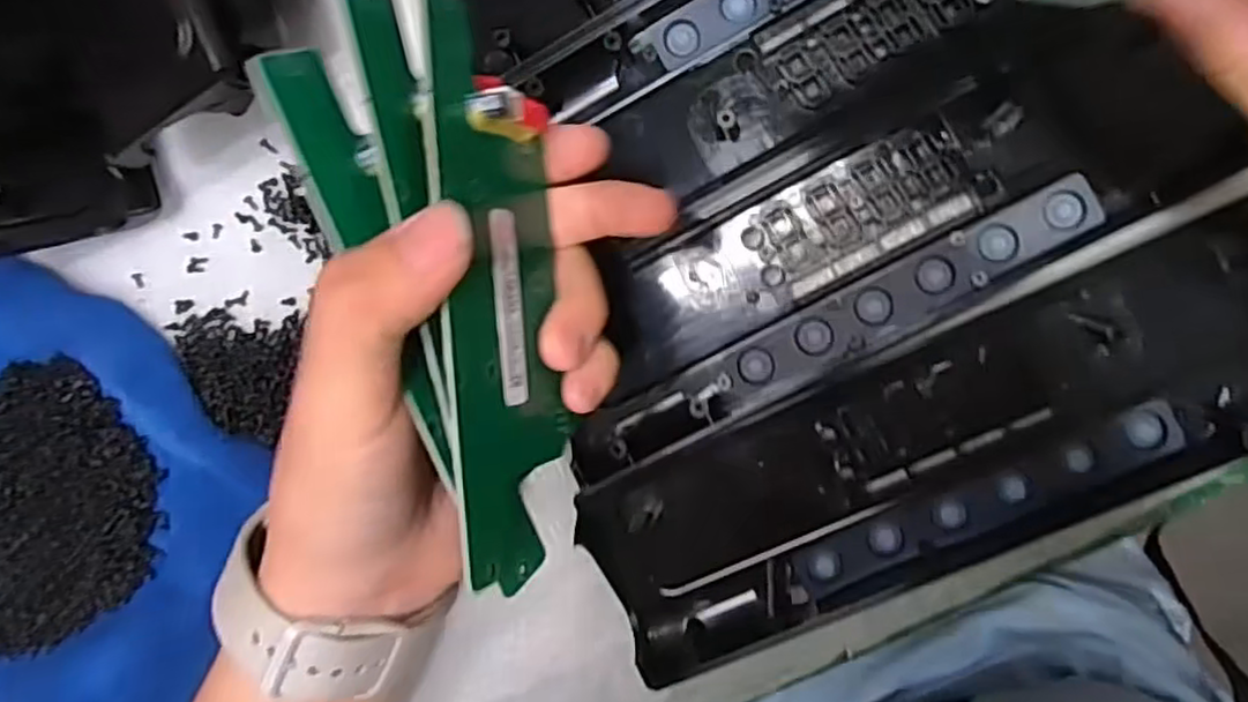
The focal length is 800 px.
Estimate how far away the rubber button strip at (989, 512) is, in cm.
25.9
